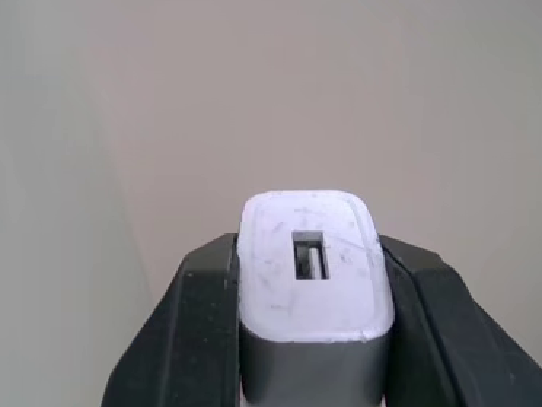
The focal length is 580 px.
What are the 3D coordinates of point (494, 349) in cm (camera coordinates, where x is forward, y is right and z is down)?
(6.6, 2.5, 1.7)

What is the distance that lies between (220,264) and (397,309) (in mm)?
25

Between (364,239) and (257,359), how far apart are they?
2.5 cm

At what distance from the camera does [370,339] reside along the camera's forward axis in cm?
7.4

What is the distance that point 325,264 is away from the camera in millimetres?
84

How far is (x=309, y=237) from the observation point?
0.088 metres

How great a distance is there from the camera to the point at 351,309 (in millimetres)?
77

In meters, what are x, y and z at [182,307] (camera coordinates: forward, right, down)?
(0.071, -0.011, 0.013)

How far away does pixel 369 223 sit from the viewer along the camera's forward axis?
90 mm

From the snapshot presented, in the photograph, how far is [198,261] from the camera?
0.083 m

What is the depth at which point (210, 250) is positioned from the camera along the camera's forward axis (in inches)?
3.45

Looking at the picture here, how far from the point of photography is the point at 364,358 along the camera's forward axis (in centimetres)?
7.5

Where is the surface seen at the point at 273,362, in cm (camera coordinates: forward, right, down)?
(7.6, 0.0, 2.1)

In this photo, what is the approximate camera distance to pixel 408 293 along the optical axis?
0.245ft
